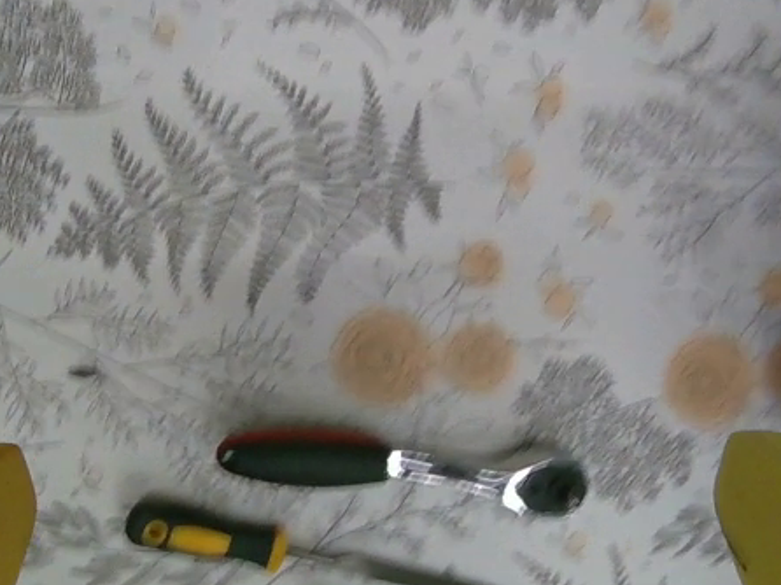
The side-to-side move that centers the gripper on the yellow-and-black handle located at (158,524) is 7.8 cm to the left.
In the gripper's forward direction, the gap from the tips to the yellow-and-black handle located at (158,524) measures 11.0 cm.
